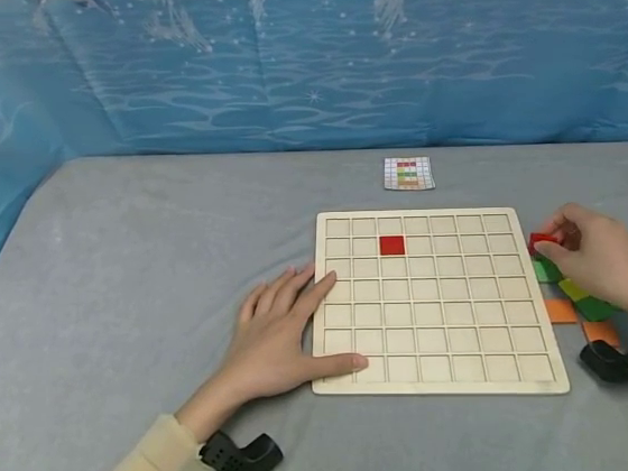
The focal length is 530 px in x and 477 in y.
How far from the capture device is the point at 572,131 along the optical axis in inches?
26.08

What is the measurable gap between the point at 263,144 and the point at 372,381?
1.163 feet

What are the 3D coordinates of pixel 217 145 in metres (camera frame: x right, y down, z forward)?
(-0.128, -0.131, 0.694)

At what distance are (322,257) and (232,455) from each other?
229 millimetres

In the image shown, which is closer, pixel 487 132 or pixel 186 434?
pixel 186 434

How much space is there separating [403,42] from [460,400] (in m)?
0.386

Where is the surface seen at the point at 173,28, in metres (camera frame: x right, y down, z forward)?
(-0.148, -0.241, 0.537)

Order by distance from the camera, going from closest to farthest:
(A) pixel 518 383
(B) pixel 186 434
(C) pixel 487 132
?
(B) pixel 186 434
(A) pixel 518 383
(C) pixel 487 132

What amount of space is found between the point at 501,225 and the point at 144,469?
16.60 inches

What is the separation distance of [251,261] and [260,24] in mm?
280

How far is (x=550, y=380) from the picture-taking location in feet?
1.578

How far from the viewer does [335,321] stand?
0.538 meters

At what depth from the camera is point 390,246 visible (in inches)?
23.10

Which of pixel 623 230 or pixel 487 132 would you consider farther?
pixel 487 132

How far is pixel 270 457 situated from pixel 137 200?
1.231 feet

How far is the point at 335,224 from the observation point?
61.0 centimetres

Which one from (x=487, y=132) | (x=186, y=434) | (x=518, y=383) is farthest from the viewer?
(x=487, y=132)

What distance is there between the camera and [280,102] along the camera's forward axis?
24.16 inches

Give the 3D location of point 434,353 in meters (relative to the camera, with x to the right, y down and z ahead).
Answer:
(0.112, 0.119, 0.510)

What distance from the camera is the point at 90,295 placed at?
590mm

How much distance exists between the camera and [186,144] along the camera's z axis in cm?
69.5

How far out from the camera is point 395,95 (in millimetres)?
605
